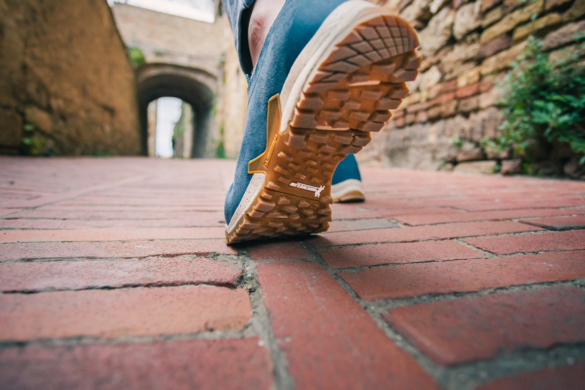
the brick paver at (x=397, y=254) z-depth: 34.0 cm.
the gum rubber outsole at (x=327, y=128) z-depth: 28.7 cm.
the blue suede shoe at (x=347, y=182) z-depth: 59.0 cm.
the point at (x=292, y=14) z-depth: 28.8 cm.
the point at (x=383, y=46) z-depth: 25.6 cm.
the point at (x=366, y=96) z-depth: 28.0 cm.
